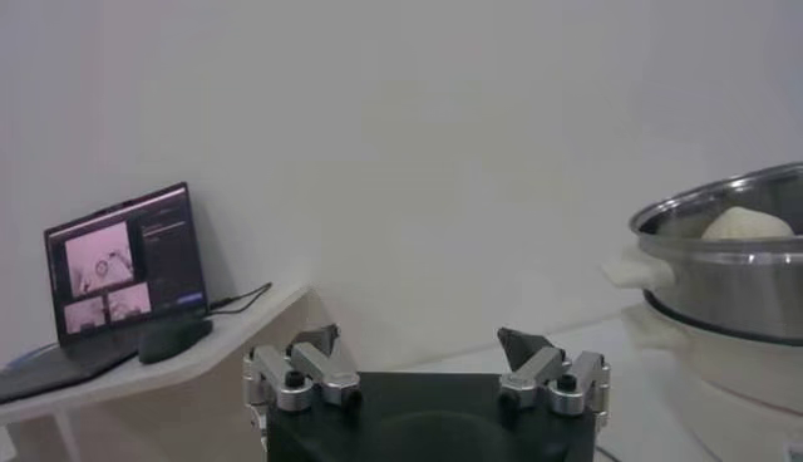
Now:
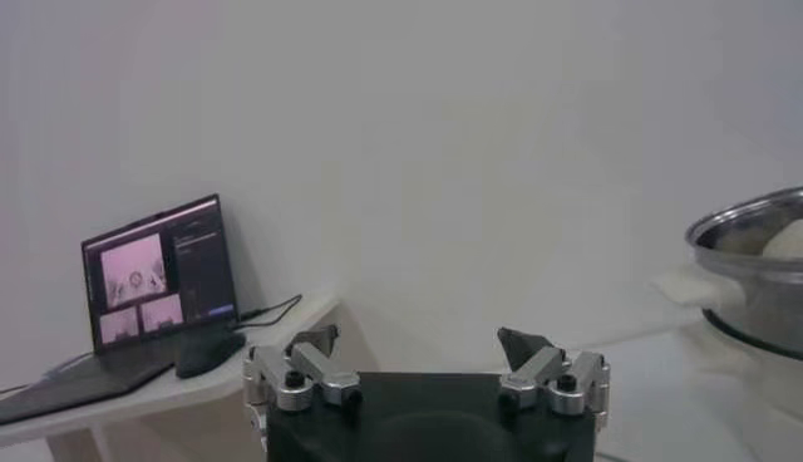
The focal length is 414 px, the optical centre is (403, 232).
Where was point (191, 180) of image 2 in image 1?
[159, 168]
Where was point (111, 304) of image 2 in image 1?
[75, 293]
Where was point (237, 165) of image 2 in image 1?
[207, 153]
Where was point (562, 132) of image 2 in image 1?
[526, 125]
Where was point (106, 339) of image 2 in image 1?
[70, 329]
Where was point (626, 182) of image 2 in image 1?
[586, 174]
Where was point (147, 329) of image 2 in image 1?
[113, 318]
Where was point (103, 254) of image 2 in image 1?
[67, 242]
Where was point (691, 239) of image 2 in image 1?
[635, 226]
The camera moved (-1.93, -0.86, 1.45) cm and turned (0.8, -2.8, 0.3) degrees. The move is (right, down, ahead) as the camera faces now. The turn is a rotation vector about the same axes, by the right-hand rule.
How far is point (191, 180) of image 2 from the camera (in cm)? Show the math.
Same point in image 1: (159, 168)
Lens distortion: small
Without the rotation = (159, 168) rotated by (-0.8, 2.8, -0.3) degrees = (186, 177)
Parallax in x = 186 - 191 = -5 px, too small to triangulate
Depth ≈ 85.2 cm
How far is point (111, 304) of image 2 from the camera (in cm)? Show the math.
Same point in image 1: (75, 293)
Lens distortion: small
Without the rotation = (75, 293) rotated by (-0.8, 2.8, -0.3) degrees = (106, 298)
Parallax in y = 298 - 304 = -6 px, too small to triangulate
Depth ≈ 87.7 cm
